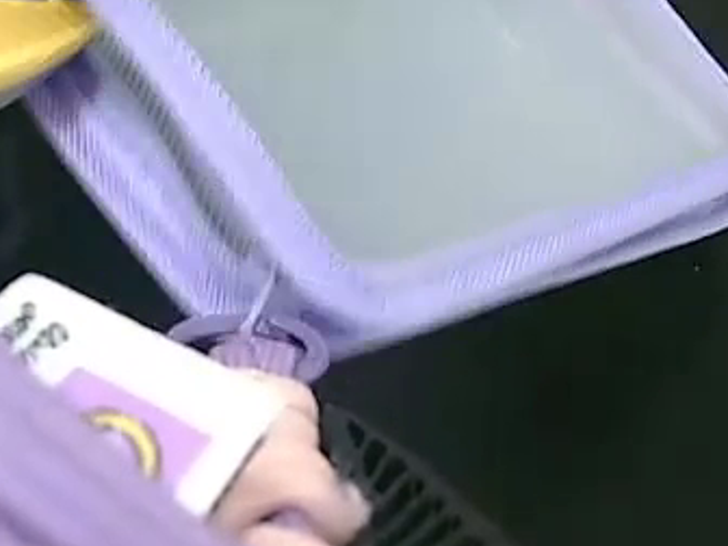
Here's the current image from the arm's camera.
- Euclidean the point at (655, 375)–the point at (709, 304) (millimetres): 33
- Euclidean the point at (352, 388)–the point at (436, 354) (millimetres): 31
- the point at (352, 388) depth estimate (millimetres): 305
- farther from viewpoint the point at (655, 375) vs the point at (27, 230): point at (655, 375)
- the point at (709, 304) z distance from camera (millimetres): 350
